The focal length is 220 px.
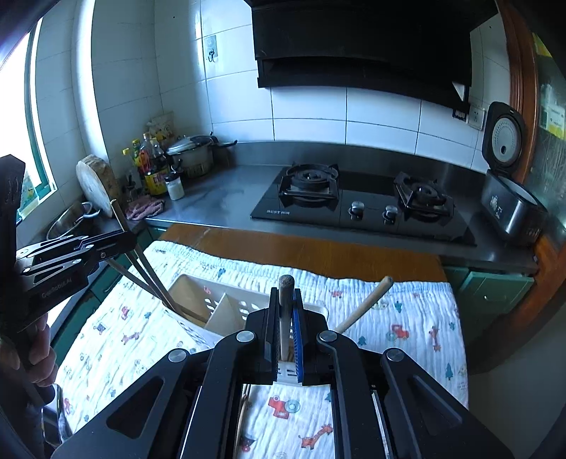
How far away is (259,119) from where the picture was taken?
0.896m

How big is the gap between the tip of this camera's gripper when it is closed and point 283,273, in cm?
32.0

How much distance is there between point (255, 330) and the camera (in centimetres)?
8.8

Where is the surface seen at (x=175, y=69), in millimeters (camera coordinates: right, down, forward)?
(-561, -901, 774)

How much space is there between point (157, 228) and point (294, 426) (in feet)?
2.494

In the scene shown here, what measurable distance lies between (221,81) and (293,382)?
1137 mm

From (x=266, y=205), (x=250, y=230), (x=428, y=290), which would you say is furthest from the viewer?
(x=266, y=205)

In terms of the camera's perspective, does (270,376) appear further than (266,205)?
No

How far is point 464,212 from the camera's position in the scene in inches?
24.62

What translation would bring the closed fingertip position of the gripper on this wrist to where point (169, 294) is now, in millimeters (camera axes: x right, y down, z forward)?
(-136, 29, 103)

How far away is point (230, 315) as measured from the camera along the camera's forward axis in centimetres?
27.2

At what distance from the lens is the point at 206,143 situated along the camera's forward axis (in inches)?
34.19

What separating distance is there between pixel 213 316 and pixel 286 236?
0.344 metres

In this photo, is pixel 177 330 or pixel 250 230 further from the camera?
pixel 250 230

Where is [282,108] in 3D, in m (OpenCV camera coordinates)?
(0.000, -0.582, 0.838)

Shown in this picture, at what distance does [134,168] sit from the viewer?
0.786 m

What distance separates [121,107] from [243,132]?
0.650 metres

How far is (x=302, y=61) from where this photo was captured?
635 millimetres

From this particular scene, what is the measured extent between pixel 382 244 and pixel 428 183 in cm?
42.3

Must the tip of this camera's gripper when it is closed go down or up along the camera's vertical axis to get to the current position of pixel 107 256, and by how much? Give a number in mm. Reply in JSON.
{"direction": "up", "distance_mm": 24}

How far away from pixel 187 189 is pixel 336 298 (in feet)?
2.545

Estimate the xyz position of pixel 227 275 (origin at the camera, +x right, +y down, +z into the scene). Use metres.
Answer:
(-0.117, 0.075, 0.454)

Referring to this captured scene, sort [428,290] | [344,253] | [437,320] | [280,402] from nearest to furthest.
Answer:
[280,402] → [437,320] → [428,290] → [344,253]

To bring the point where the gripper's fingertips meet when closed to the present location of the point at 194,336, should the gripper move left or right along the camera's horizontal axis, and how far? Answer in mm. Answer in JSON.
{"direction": "left", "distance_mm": 122}

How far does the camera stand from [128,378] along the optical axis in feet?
0.839

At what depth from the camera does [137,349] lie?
12.06 inches

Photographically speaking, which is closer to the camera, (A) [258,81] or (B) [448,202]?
(B) [448,202]
